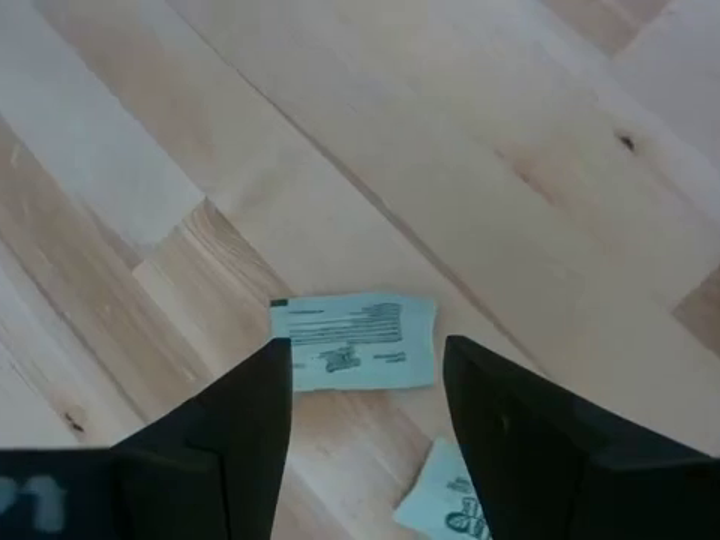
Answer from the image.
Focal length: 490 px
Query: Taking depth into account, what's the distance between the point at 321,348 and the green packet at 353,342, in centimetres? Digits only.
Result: 1
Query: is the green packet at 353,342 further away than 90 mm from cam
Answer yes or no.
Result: Yes.
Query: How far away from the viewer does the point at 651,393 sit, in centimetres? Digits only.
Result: 16
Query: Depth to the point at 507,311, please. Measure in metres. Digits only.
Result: 0.17
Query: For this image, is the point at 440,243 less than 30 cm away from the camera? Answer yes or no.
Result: Yes.
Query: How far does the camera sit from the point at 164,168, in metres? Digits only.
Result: 0.19
